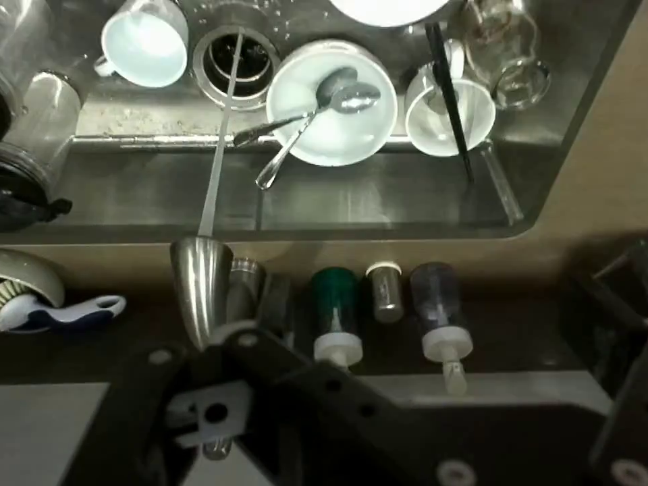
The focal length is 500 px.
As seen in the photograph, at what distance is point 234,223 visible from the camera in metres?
0.64

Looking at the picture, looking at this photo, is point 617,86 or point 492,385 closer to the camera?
point 617,86

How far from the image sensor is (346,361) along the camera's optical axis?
58.4 cm

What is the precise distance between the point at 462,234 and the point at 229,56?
368mm

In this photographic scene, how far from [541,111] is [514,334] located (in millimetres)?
320

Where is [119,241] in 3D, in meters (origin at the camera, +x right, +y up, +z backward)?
(-0.245, 0.002, -0.601)

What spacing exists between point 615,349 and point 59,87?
2.191 ft

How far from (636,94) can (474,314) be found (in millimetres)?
358

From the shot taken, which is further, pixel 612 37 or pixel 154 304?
pixel 154 304

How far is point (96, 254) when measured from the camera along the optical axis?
61.1 centimetres

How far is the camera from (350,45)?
0.59 m

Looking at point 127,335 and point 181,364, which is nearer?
point 181,364

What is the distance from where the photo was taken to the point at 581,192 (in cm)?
55.8

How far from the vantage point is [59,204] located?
0.55m

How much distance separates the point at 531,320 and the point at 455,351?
197 millimetres

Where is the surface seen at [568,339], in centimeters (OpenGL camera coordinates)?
(7.8, -3.1, -15.5)

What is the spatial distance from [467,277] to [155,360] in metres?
0.61

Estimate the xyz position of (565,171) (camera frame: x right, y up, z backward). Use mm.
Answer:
(264, 78, -535)

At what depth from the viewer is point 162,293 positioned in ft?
2.23

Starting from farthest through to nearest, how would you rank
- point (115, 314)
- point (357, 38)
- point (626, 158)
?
1. point (115, 314)
2. point (357, 38)
3. point (626, 158)

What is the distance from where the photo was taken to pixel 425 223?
2.118 feet

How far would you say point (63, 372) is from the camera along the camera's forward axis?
2.140 ft

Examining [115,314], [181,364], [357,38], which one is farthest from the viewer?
[115,314]
